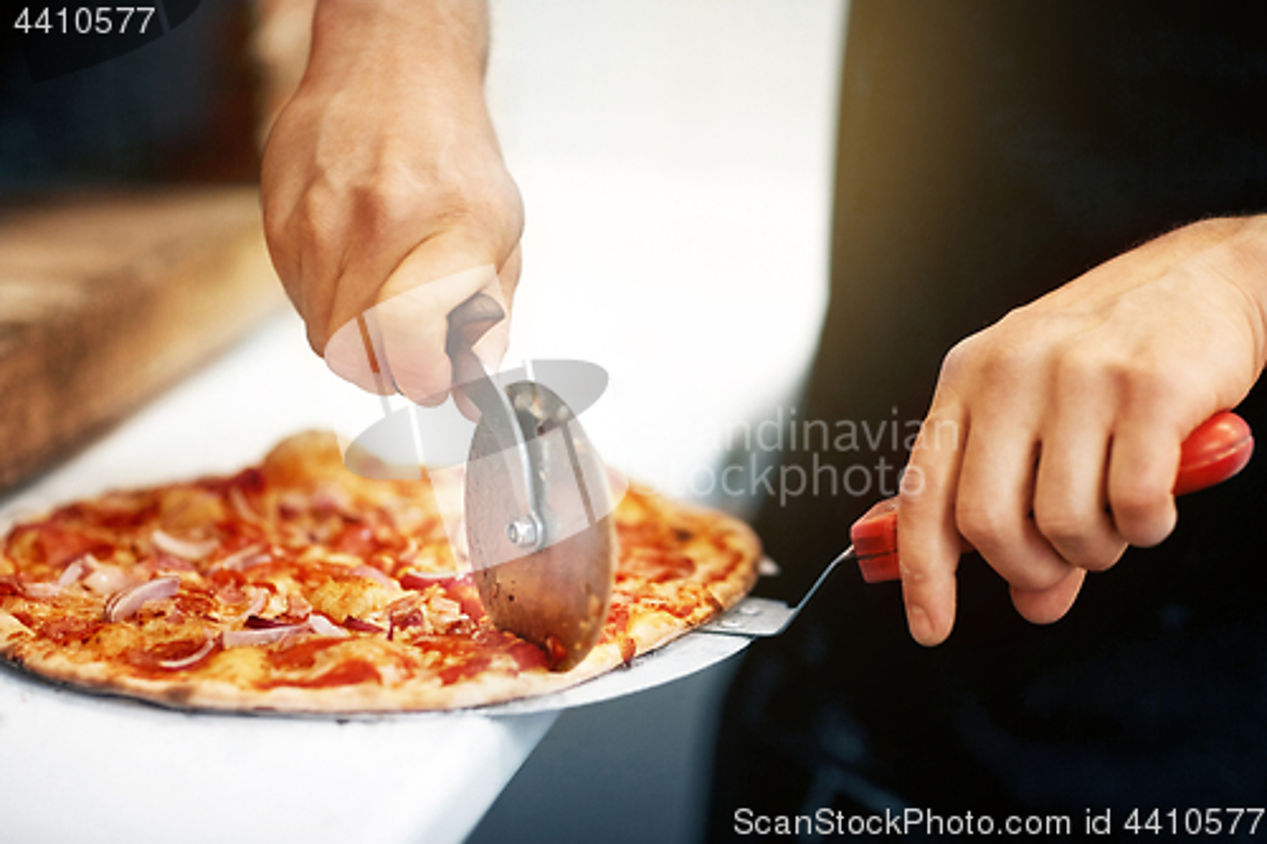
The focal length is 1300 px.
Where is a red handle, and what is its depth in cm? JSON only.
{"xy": [1194, 472], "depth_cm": 38.5}
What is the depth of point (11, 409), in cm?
70.6
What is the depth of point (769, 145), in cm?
69.0
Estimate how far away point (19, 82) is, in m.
0.65
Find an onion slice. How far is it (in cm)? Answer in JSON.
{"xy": [264, 634], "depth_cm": 50.7}
